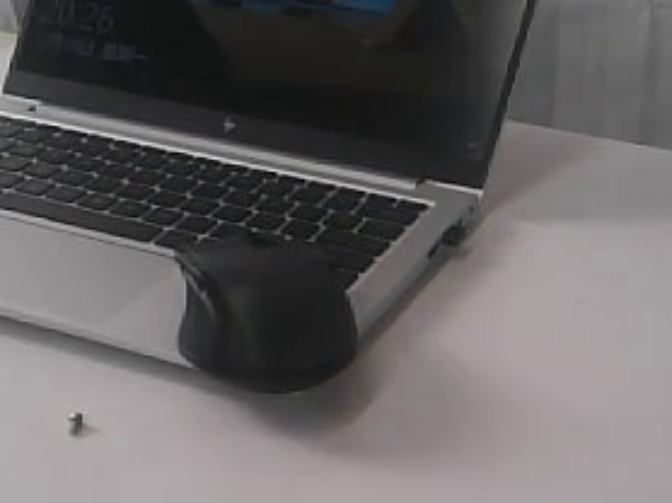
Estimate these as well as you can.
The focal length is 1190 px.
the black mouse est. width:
0.067 meters.
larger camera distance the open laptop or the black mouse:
The open laptop.
